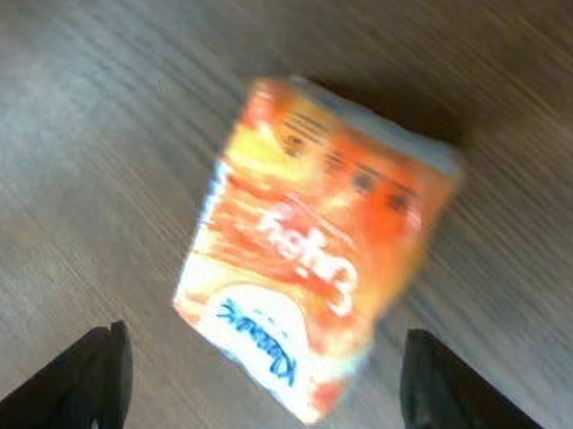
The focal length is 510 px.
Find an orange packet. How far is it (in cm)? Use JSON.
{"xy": [331, 190], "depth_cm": 11.2}
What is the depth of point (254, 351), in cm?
12.3
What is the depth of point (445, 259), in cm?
13.3
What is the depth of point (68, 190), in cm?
19.0
